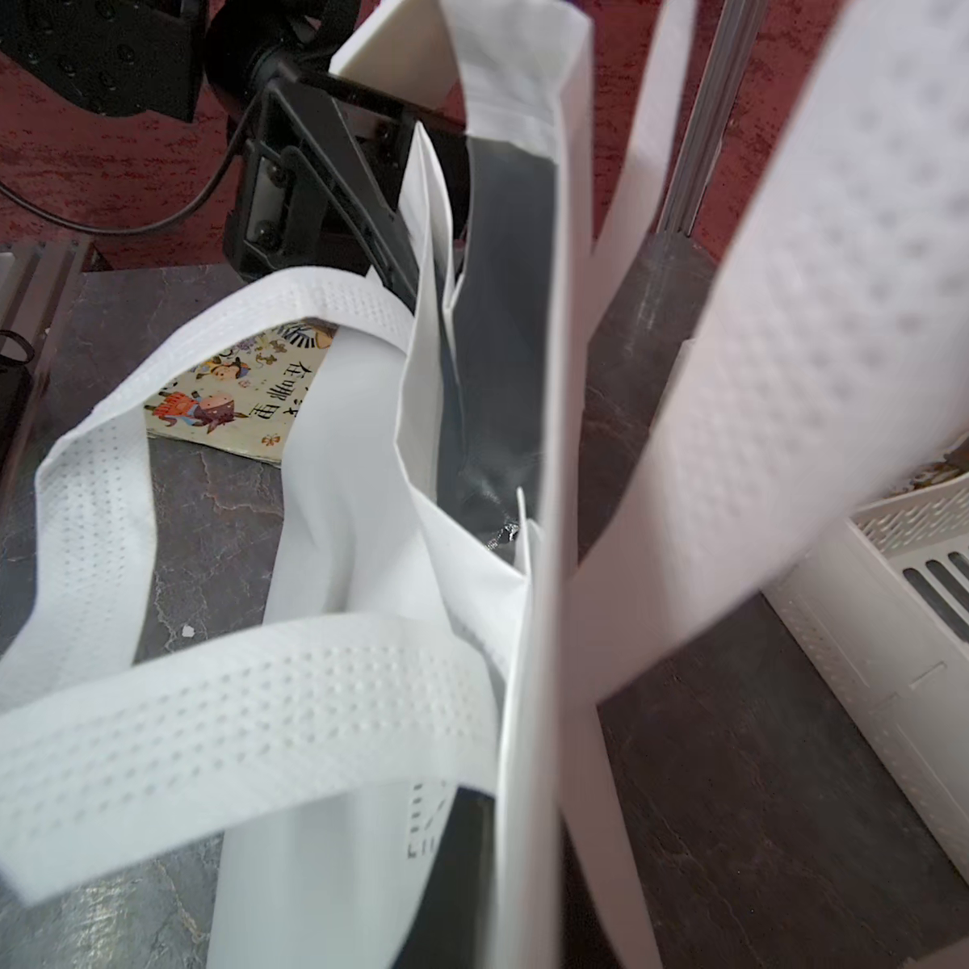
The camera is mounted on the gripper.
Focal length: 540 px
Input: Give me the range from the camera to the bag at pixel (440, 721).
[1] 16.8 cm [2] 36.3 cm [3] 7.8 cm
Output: [3]
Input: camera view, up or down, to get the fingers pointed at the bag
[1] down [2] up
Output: [2]
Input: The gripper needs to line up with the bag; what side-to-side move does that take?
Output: left by 0.9 cm
